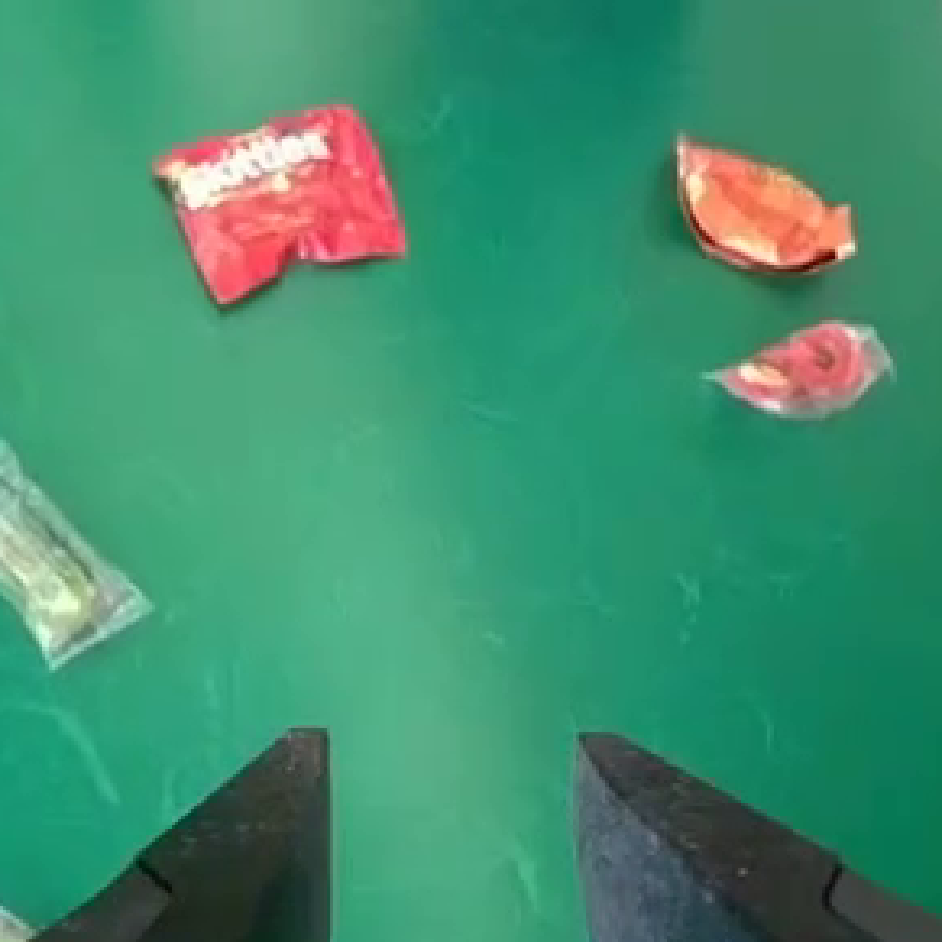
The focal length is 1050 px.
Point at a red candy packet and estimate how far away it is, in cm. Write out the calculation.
Location: (810, 373)
Opposite edges: (787, 338), (825, 417)
Span in pixels = √((825 − 787)² + (417 − 338)²) = 88 px
Actual span ≈ 3.2 cm
Depth = focal length × actual span / span in pixels = 1050 × 3.2 / 88 = 38.2 cm
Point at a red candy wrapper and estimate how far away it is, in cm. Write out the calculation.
Location: (276, 189)
Opposite edges: (185, 233), (383, 173)
Span in pixels = √((383 − 185)² + (233 − 173)²) = 207 px
Actual span ≈ 7.9 cm
Depth = focal length × actual span / span in pixels = 1050 × 7.9 / 207 = 40.1 cm
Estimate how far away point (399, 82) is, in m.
0.41
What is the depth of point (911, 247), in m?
0.41
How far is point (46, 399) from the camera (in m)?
0.37
